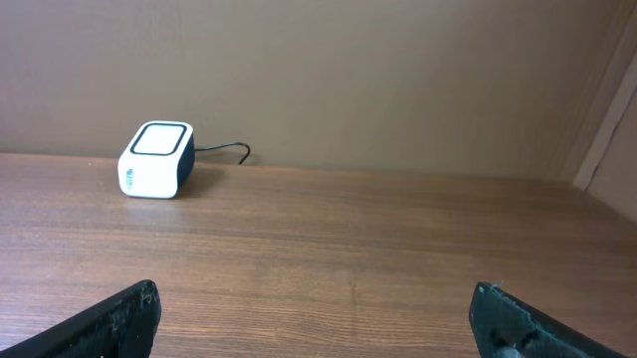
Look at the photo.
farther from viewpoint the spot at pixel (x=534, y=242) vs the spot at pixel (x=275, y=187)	The spot at pixel (x=275, y=187)
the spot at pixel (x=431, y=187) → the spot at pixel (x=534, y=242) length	18.3 cm
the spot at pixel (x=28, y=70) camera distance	56.5 cm
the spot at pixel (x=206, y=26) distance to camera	53.5 cm
